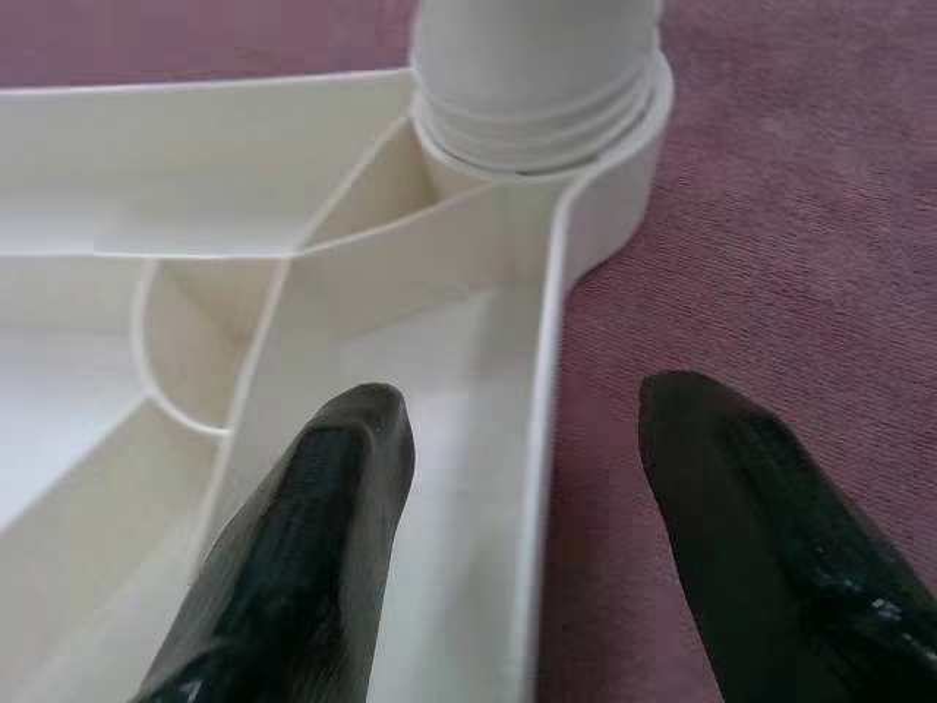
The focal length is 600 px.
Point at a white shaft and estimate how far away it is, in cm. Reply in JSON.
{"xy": [532, 84], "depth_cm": 11.7}
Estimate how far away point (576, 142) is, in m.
0.13
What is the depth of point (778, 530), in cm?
6.1
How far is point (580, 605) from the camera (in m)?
0.12
